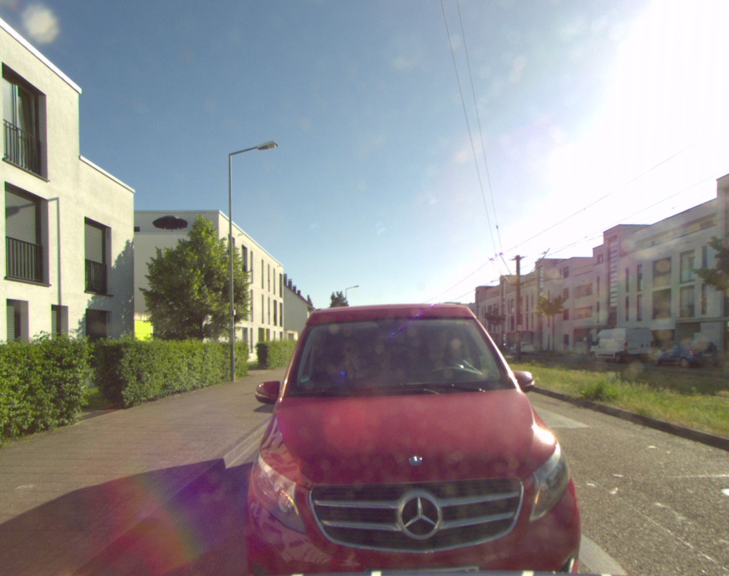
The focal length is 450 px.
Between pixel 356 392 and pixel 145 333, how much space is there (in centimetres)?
1941

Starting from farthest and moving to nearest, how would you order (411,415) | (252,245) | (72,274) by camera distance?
(252,245)
(72,274)
(411,415)

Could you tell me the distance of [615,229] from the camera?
46485 mm

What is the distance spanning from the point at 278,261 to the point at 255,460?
136 ft

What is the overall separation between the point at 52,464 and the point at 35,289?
8.18 m

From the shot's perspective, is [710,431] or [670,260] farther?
[670,260]

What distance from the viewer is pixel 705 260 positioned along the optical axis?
33879 mm

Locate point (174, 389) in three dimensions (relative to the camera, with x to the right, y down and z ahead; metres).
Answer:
(-4.99, 2.71, 11.74)

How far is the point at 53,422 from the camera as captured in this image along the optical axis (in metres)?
7.20

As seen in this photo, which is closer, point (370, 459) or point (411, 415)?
point (370, 459)

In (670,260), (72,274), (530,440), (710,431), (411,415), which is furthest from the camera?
(670,260)

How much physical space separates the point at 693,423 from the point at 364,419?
22.6 ft

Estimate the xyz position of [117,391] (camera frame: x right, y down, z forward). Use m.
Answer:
(-5.19, 2.22, 9.41)

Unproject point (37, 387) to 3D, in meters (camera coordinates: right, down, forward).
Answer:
(-5.06, 1.58, 6.96)

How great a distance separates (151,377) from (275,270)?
32197 millimetres

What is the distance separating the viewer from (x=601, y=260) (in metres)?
52.3

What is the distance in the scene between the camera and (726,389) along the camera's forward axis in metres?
12.7

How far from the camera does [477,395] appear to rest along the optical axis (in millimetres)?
3725

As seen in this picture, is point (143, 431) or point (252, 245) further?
point (252, 245)

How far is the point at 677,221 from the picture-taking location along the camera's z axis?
3922 cm

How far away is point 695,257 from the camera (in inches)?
1394

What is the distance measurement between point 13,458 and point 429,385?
5.91 meters

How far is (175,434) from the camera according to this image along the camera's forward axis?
7.58 metres
